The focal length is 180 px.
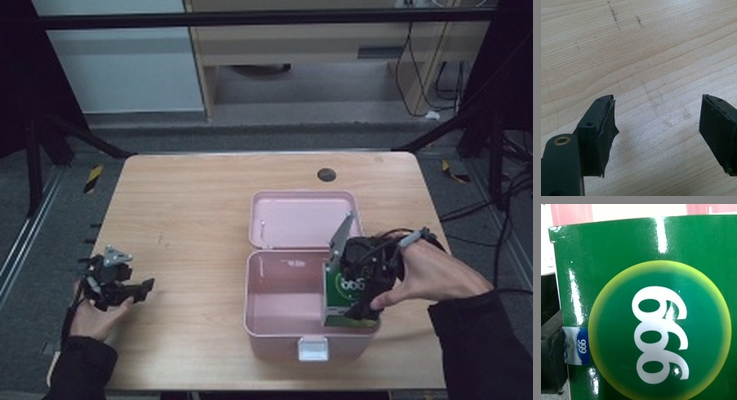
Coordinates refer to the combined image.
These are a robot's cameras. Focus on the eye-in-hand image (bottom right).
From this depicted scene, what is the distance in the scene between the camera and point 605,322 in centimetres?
6.9

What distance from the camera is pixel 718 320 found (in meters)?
0.07

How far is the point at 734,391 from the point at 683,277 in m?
0.05

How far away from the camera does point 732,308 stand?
2.72 inches

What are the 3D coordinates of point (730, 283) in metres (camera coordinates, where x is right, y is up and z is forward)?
(0.035, 0.007, 0.067)

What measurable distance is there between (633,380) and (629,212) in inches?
8.56

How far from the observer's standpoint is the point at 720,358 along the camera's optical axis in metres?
0.07

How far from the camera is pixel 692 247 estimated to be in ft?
0.21

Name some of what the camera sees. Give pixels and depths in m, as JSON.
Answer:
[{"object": "green box", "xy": [660, 314], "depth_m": 0.068}]

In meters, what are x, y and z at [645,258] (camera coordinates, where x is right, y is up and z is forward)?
(0.003, 0.016, 0.066)

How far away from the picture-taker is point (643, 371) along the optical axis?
2.80 inches

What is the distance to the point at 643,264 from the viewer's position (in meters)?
0.07

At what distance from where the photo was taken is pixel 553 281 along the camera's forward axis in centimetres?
28.3

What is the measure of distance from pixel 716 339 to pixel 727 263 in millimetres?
29

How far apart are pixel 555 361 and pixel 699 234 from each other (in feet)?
0.24
